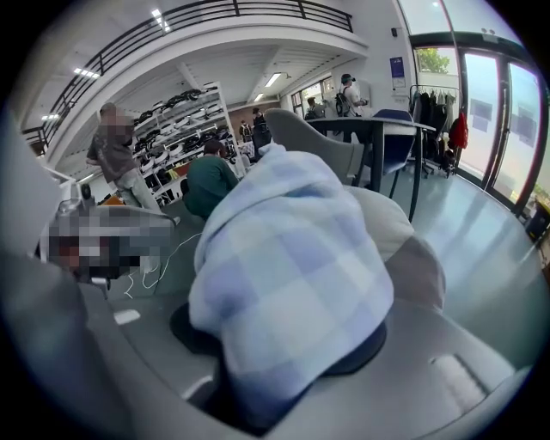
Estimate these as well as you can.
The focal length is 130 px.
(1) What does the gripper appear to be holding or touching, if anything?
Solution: It isn't clear whether the gripper is holding anything, but a bundled checkered cloth is right in front of the camera.
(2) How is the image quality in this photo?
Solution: It is a bright but slightly soft fisheye view with dark corners and some pixelated patches on the left.
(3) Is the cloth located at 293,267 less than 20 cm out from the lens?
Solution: yes
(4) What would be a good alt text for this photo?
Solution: A fisheye view of a blue and white checkered cloth up close, with people, shelves and glass doors in a large indoor space behind it.
